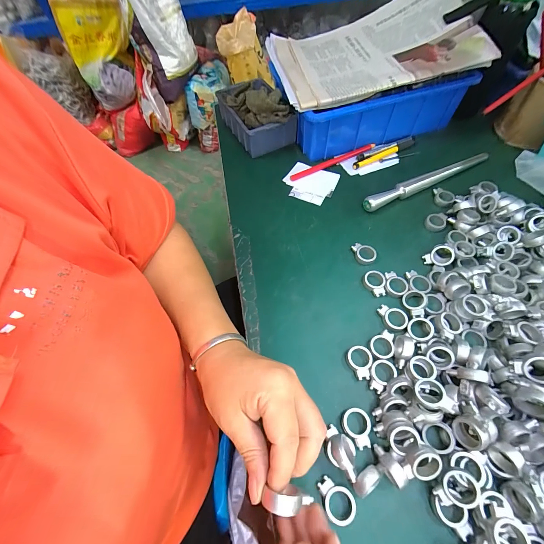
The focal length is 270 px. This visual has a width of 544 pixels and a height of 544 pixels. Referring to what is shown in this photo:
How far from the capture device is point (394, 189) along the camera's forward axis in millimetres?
397

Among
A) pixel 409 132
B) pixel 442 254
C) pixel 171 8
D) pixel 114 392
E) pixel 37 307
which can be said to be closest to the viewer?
pixel 37 307

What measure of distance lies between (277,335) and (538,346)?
0.258 metres

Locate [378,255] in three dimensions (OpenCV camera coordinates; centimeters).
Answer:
(14.2, -2.2, 35.9)

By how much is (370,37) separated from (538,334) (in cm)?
50.4

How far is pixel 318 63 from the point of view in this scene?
17.63 inches

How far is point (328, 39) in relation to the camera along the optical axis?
467 mm

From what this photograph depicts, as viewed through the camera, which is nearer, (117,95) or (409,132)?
(409,132)

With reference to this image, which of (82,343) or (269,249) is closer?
(82,343)

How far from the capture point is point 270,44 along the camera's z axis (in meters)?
0.484

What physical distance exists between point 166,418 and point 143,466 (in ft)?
0.111

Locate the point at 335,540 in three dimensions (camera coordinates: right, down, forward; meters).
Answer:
(0.041, 0.171, 0.171)

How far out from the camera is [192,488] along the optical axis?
306 millimetres

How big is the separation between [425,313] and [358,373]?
0.108 m

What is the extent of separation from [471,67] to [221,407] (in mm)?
535

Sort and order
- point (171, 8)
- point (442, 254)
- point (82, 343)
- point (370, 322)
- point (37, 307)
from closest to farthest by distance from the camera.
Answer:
point (37, 307) → point (82, 343) → point (370, 322) → point (442, 254) → point (171, 8)

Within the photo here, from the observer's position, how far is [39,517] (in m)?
0.147

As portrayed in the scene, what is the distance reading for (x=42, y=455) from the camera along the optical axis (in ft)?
0.497

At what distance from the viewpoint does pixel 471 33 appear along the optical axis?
0.383 metres

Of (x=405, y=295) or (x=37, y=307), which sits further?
(x=405, y=295)

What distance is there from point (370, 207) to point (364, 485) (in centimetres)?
32.2

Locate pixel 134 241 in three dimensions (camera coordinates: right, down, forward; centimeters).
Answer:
(-12.0, -2.7, 23.5)

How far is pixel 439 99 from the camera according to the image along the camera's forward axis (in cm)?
42.4
